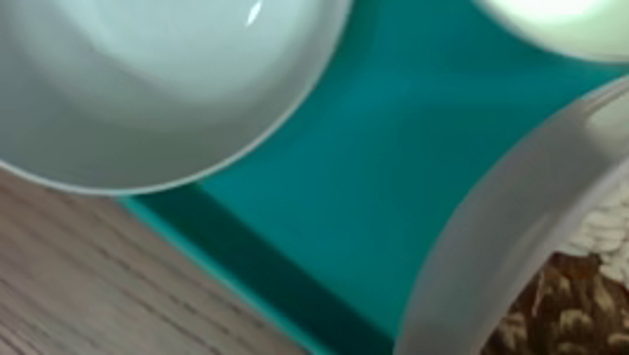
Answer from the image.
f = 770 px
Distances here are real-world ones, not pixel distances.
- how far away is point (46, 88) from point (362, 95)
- 9 centimetres
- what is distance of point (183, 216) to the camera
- 23 centimetres
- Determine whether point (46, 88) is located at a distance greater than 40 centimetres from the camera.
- No
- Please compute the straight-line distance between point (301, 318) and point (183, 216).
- 5 centimetres
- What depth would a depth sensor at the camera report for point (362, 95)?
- 23 centimetres
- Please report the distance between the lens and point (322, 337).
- 23 centimetres
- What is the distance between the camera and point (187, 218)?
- 23 centimetres
